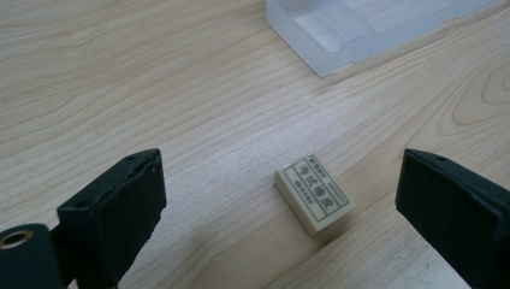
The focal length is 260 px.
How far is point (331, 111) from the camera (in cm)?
15.4
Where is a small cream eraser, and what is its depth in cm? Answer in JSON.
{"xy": [319, 201], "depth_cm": 11.2}
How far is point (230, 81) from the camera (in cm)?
16.4
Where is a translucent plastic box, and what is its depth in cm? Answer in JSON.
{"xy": [337, 31], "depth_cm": 19.1}
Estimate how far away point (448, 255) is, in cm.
7.1
